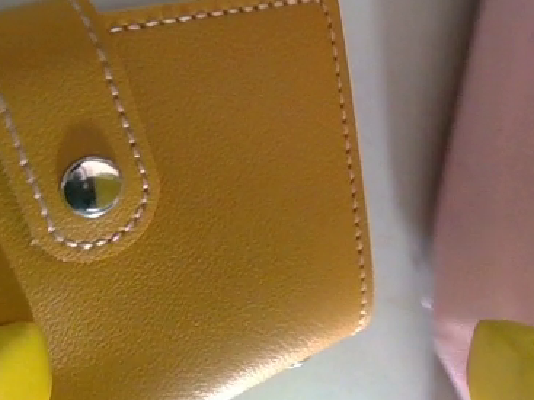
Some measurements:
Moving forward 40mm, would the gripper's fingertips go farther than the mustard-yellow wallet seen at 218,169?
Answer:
Yes.
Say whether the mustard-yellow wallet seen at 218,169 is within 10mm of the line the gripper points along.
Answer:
No.
